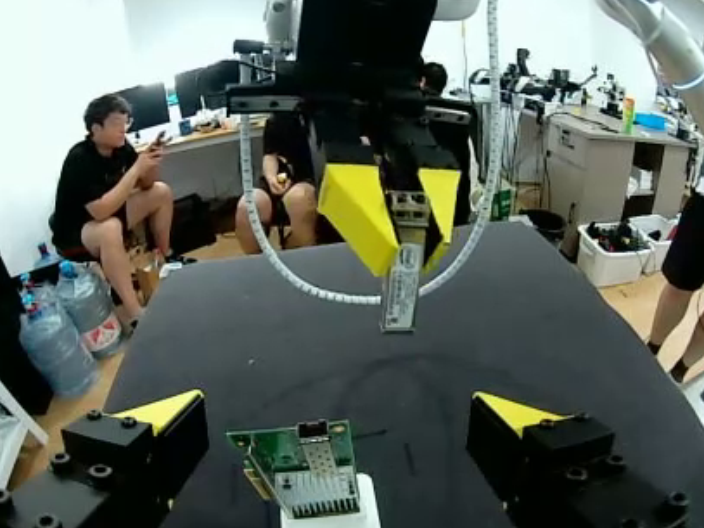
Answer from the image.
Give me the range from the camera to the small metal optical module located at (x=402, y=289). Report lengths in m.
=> Estimated at 0.137 m.
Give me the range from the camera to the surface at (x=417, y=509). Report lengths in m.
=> Estimated at 0.250 m.
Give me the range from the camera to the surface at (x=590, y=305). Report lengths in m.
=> Estimated at 0.432 m.
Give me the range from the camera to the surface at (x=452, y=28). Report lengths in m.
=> Estimated at 2.285 m.
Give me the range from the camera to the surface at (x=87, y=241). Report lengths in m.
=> Estimated at 1.396 m.
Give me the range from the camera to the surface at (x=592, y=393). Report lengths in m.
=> Estimated at 0.316 m.
